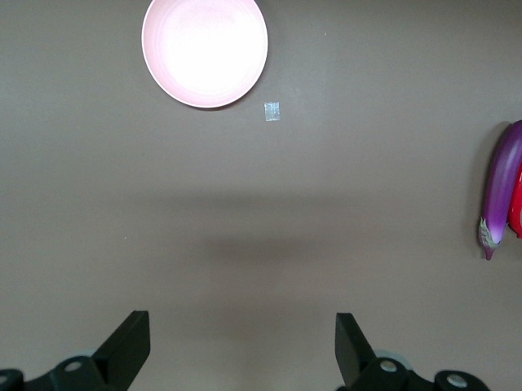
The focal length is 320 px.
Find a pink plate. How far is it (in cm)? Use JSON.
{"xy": [205, 46], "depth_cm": 51.2}
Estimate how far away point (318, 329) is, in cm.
61.4
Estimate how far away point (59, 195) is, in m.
0.56
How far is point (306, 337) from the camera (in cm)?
61.7
